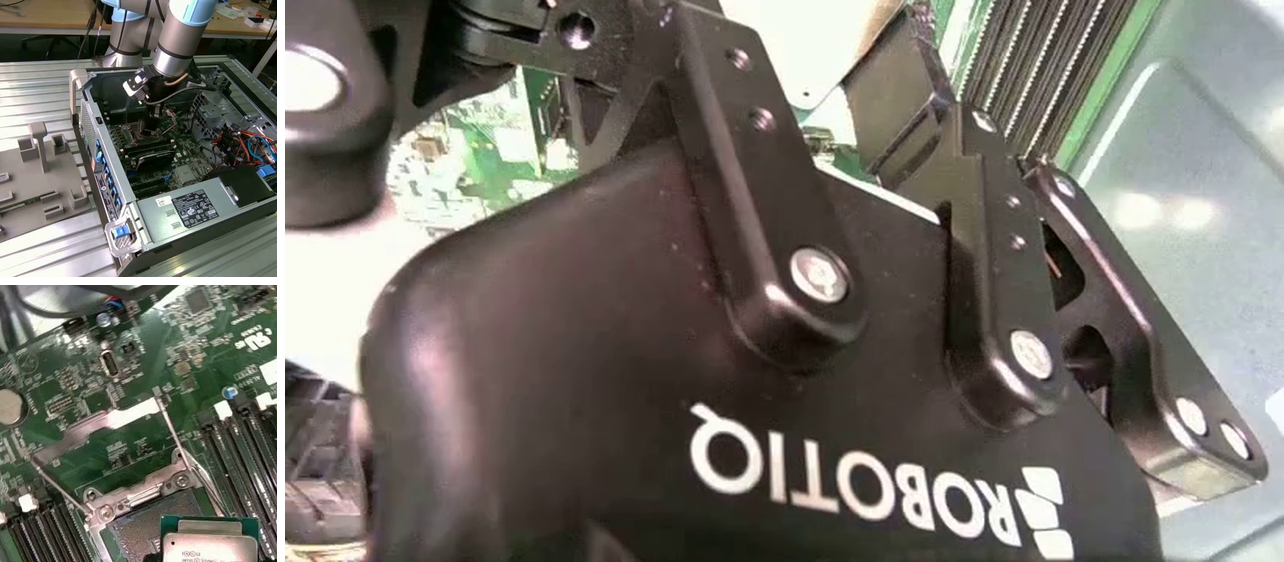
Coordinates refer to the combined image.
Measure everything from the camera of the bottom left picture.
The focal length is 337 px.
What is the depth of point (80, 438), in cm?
19.2
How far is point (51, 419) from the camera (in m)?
0.193
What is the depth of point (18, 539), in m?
0.193
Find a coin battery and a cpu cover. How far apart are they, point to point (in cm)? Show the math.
Coin battery: pixel (4, 407), depth: about 19.0 cm
Cpu cover: pixel (111, 419), depth: about 19.0 cm
Gap across the image: about 6.1 cm
Depth gap = 19.0 - 19.0 = 0.0 cm
Distance = sqrt(gap across the image^2 + depth gap^2) = sqrt(6.1^2 + 0.0^2) = 6.1 cm
